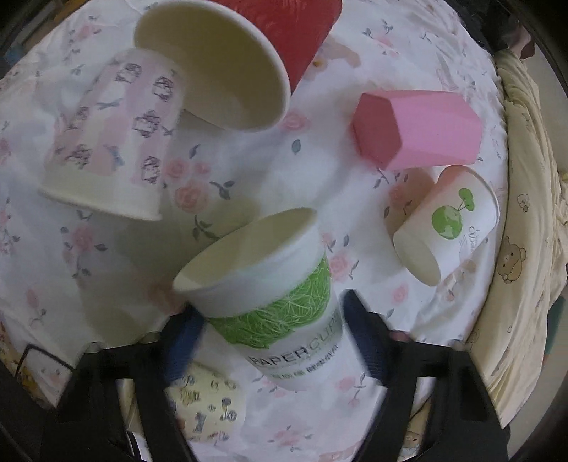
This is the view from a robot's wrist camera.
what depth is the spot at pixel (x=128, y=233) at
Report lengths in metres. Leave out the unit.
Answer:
0.116
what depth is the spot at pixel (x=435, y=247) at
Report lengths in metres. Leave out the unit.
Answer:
0.113
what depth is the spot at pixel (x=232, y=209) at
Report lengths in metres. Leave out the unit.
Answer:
0.127
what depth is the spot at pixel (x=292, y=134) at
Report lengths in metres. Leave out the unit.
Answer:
0.127
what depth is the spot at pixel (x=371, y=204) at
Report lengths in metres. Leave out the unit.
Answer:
0.146
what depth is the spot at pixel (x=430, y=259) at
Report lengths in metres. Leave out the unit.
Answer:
0.119
